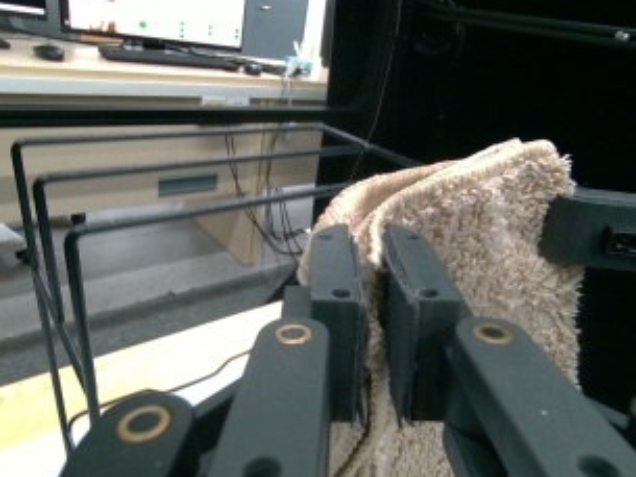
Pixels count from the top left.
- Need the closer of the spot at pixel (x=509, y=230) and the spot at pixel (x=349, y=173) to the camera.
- The spot at pixel (x=509, y=230).
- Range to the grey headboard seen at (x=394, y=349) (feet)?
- Grey headboard not visible.
